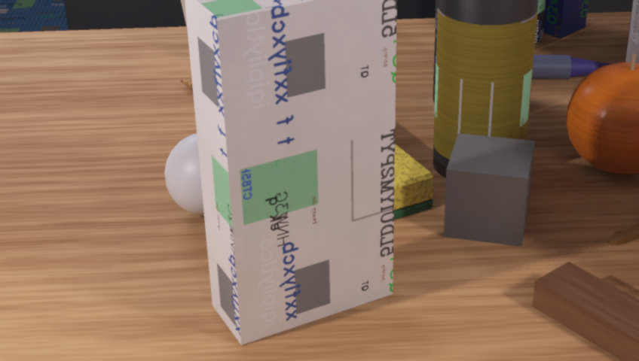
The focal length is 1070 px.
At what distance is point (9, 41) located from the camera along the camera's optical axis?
0.902 metres

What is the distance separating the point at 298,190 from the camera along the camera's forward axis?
0.518 m

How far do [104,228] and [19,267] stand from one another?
5.7 cm

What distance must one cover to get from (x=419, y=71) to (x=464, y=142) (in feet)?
0.684

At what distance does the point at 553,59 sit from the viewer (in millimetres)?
803

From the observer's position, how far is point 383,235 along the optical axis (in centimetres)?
55.7

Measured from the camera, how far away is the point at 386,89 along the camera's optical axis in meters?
0.516

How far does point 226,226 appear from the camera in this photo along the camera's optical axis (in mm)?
517

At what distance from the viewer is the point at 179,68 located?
847 millimetres

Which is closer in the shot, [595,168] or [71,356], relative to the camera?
[71,356]

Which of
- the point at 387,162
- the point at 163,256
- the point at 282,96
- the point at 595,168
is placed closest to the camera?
the point at 282,96

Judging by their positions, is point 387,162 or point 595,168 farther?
point 595,168

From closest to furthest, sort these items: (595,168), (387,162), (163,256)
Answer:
(387,162) → (163,256) → (595,168)

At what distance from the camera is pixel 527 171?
602 millimetres

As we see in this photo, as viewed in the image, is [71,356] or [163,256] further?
[163,256]

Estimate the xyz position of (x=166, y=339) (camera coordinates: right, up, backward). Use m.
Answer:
(-0.078, -0.082, -0.551)

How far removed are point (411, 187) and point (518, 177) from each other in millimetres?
71

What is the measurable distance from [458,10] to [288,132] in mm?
177

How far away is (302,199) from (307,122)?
0.041m

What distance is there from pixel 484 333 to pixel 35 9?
10.283ft

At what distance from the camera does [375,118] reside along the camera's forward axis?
1.707 feet

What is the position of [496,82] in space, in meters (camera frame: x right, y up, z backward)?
(0.106, 0.059, -0.641)

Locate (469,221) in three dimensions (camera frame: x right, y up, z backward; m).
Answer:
(0.087, -0.024, -0.618)
